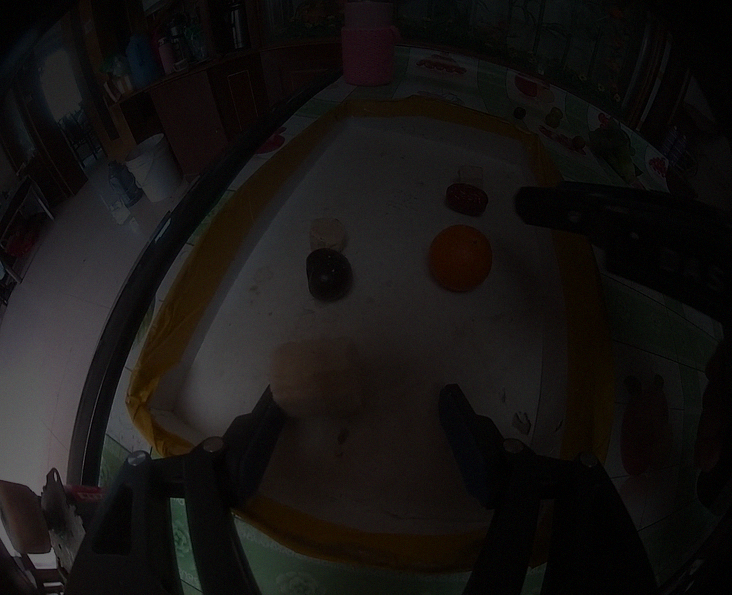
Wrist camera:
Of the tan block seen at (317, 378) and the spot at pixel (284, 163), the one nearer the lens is the tan block seen at (317, 378).
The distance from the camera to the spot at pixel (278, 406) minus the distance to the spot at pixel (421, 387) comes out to -0.9 in.
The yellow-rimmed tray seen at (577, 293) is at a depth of 4.4 in.
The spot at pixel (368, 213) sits 6.9 in from the camera.
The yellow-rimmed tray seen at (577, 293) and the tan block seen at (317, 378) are 5.2 in apart.
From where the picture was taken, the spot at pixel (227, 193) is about 7.5 in away.
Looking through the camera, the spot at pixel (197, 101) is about 33.9 in away.
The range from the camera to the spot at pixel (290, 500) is 3.9 in.
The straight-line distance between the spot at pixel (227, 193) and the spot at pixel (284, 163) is 2.5 in.
